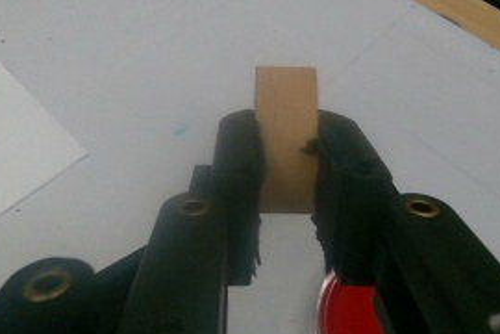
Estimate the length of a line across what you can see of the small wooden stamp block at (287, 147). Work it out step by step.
Real size ≈ 3.5 cm
Endpoints: (287, 67), (287, 212)
Size in pixels = 212 - 67 = 145 px
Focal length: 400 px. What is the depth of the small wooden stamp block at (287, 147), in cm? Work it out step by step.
Distance = focal length * real size / size in pixels = 400 * 3.5 / 145 = 9.7 cm
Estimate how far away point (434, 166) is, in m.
0.29
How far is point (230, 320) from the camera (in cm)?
21.2
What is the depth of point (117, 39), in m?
0.32
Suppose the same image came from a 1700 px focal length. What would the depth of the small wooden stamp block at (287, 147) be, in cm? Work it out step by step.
Distance = focal length * real size / size in pixels = 1700 * 3.5 / 145 = 41.0 cm
